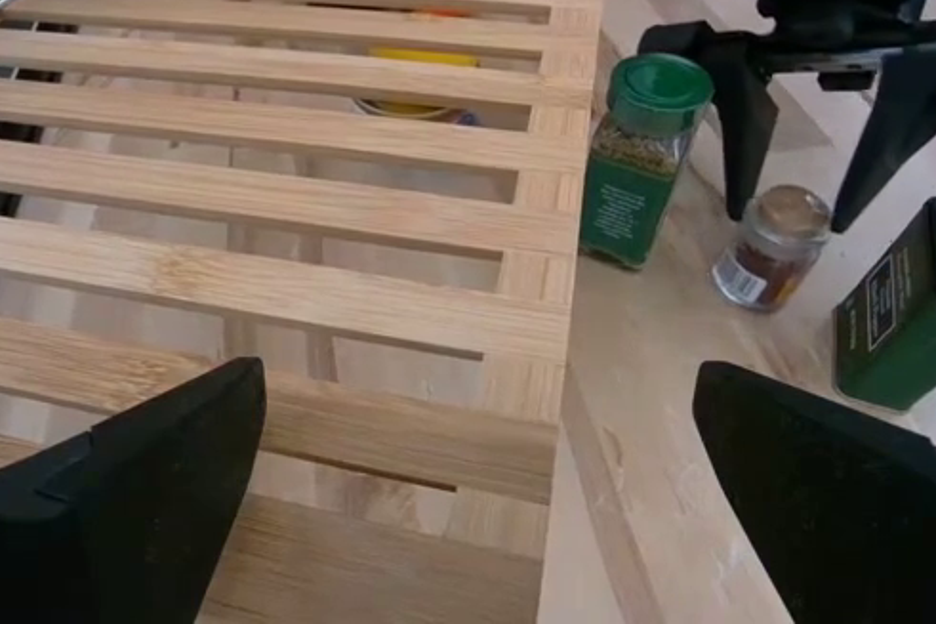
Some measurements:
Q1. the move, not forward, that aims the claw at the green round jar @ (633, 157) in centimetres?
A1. 9.4 to the right, then 1.4 up

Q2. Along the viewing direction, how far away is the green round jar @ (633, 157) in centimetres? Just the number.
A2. 28.7

